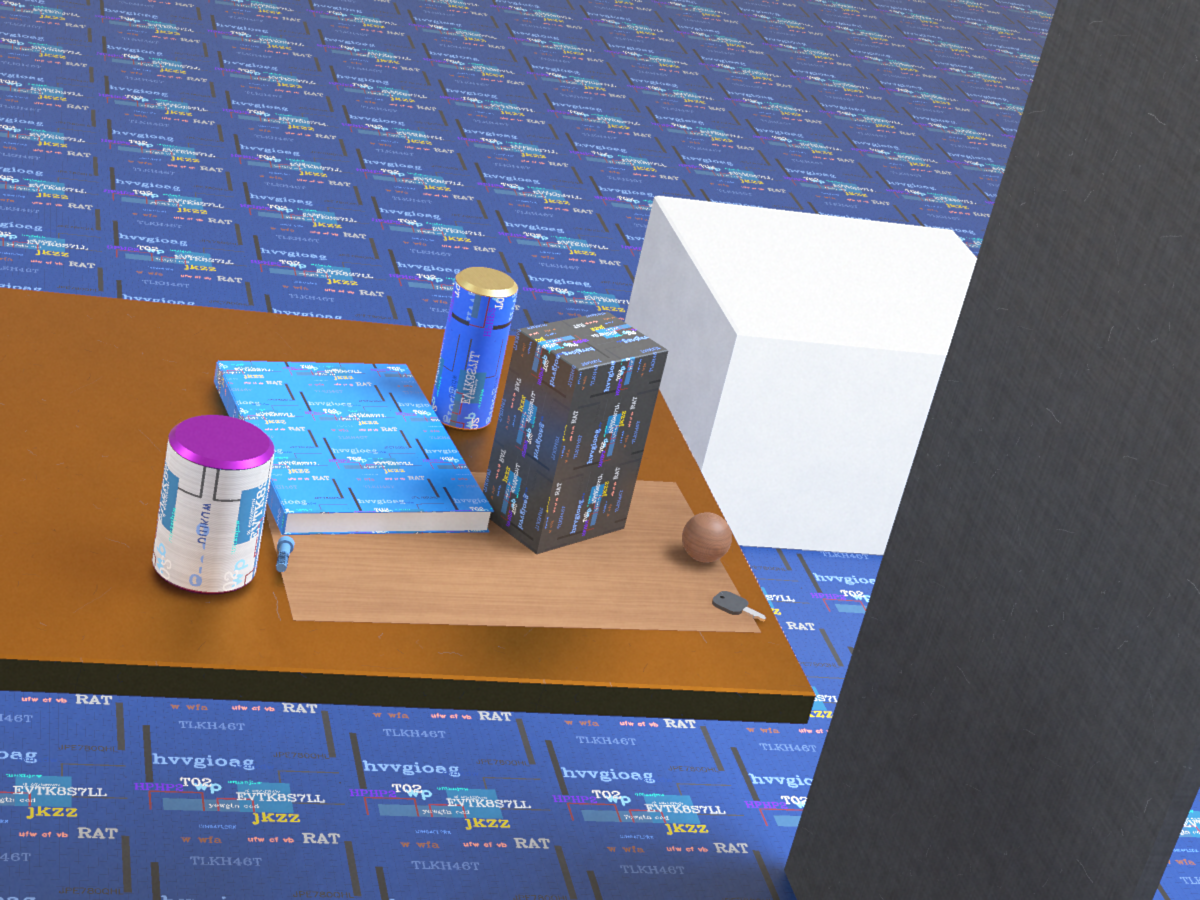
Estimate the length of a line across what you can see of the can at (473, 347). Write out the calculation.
Actual size ~ 14.0 cm
Edges: (457, 429), (489, 268)
Size in the image = sqrt((489 - 457)**2 + (429 - 268)**2) = 164 px
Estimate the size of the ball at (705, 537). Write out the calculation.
Actual size ~ 3.9 cm
Edges: (689, 554), (724, 520)
Size in the image = sqrt((724 - 689)**2 + (554 - 520)**2) = 49 px
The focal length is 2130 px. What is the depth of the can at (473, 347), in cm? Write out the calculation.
Depth = focal length * actual size / size in the image = 2130 * 14.0 / 164 = 181.8 cm
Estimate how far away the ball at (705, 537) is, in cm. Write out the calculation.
Depth = focal length * actual size / size in the image = 2130 * 3.9 / 49 = 169.5 cm
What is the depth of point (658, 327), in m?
3.251
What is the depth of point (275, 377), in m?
1.794
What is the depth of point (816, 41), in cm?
556.1
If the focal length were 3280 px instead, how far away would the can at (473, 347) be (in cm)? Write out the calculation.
Depth = focal length * actual size / size in the image = 3280 * 14.0 / 164 = 280.0 cm
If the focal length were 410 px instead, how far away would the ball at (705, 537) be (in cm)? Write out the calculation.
Depth = focal length * actual size / size in the image = 410 * 3.9 / 49 = 32.6 cm
